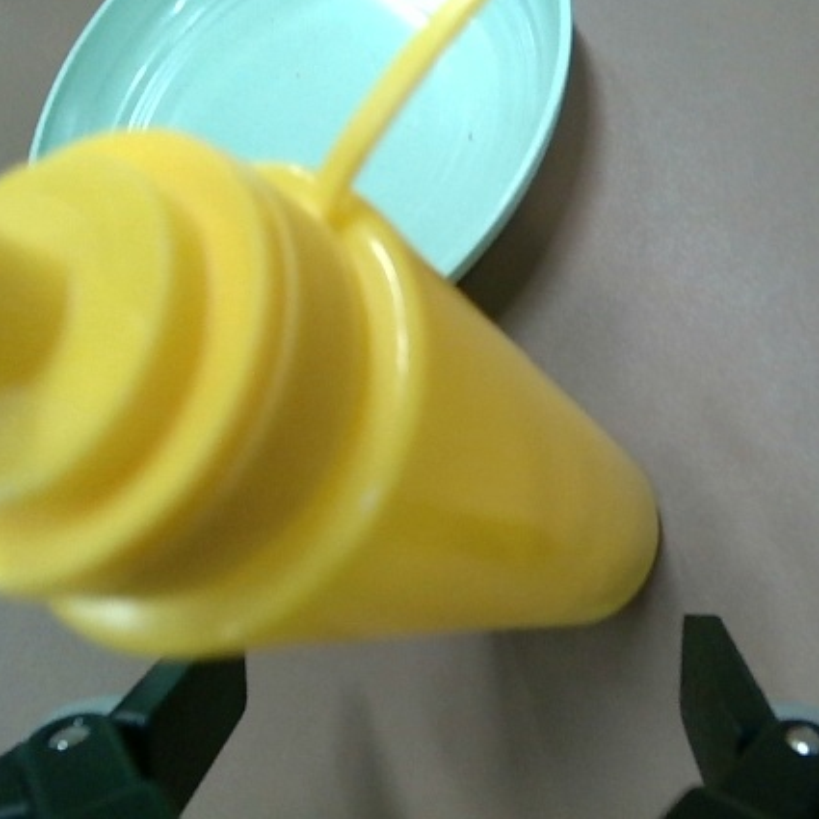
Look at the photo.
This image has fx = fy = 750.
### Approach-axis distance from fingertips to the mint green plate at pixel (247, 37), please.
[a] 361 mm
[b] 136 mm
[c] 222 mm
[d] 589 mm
b

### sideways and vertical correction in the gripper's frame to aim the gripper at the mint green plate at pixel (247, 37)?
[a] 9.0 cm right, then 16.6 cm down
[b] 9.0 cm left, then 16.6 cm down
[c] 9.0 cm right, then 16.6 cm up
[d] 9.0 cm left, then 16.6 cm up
d

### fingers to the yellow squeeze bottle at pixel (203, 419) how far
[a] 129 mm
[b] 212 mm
a

